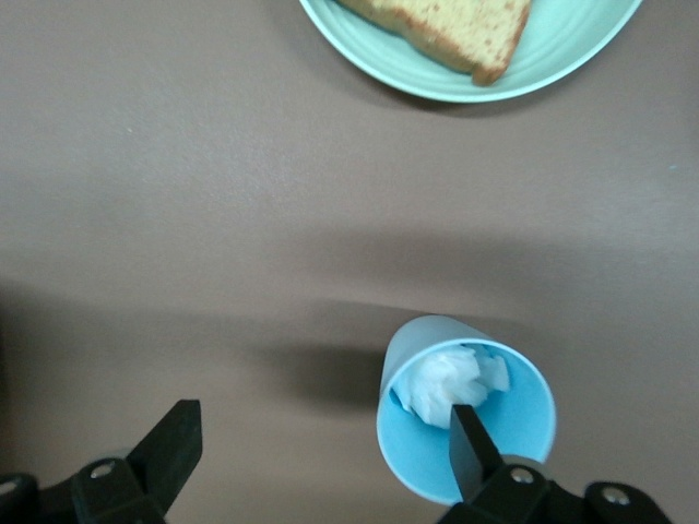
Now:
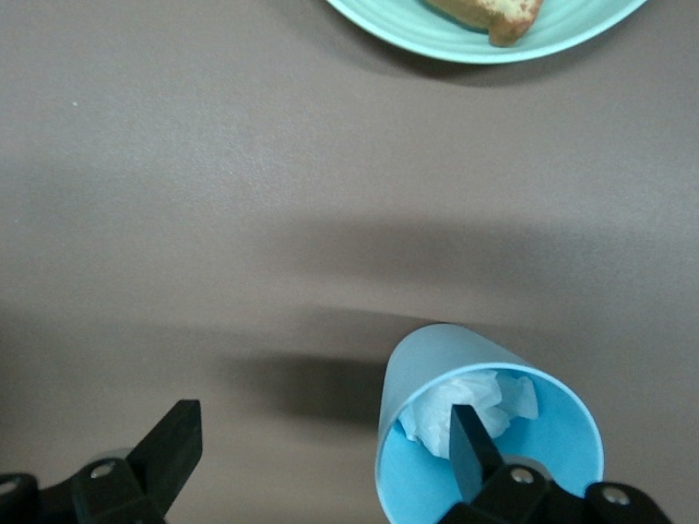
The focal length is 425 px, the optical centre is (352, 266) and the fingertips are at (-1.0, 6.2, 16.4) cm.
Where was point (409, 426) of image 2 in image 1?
[404, 398]
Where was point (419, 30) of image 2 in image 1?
[415, 72]
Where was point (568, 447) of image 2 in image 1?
[532, 414]
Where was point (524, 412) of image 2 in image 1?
[499, 385]
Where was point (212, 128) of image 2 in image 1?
[243, 150]
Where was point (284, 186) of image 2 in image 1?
[301, 198]
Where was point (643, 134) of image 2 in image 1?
[602, 158]
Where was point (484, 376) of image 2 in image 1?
[463, 352]
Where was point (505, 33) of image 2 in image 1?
[483, 78]
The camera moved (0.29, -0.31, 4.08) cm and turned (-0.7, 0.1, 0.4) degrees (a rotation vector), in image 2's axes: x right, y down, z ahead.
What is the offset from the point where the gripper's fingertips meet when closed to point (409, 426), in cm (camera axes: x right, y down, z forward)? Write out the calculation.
In image 1: (404, 398)
Lens distortion: small
With the camera's turn undone = (404, 398) rotated by (0.7, -0.1, -0.4) degrees = (404, 392)
Disparity in y = 392 - 426 = -34 px
Pixels from centre = 392 - 266 = 126 px
Depth = (focal length * move down - pixels from centre * move ahead) / disparity = (425 * (-0.31) - 126 * 4.08) / (-34) = (-131.75 - 514.08) / (-34) = -645.83 / (-34) = 19.0 cm
Right of the camera = (x - centre x) * depth / focal length = (409 - 352) * 19.0 / 425 = 2.5 cm
Down from the camera = (y - centre y) * depth / focal length = (426 - 266) * 19.0 / 425 = 7.2 cm
From the fingertips = (right, down, depth) - fingertips = (2.5, 7.2, 19.0) - (-1.0, 6.2, 16.4) = (3.5, 1.0, 2.6) cm
Between the fingers? no
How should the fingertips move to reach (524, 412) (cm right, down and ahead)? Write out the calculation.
In image 1: (499, 385)
Lens distortion: small
With the camera's turn undone = (499, 385) rotated by (0.7, -0.1, -0.4) degrees = (498, 378)
Disparity in y = 378 - 412 = -34 px
Pixels from centre = 378 - 266 = 112 px
Depth = (focal length * move down - pixels from centre * move ahead) / disparity = (425 * (-0.31) - 112 * 4.08) / (-34) = (-131.75 - 456.96) / (-34) = -588.71 / (-34) = 17.3 cm
Right of the camera = (x - centre x) * depth / focal length = (524 - 352) * 17.3 / 425 = 7.0 cm
Down from the camera = (y - centre y) * depth / focal length = (412 - 266) * 17.3 / 425 = 5.9 cm
From the fingertips = (right, down, depth) - fingertips = (7.0, 5.9, 17.3) - (-1.0, 6.2, 16.4) = (8.0, -0.3, 0.9) cm
Between the fingers? no
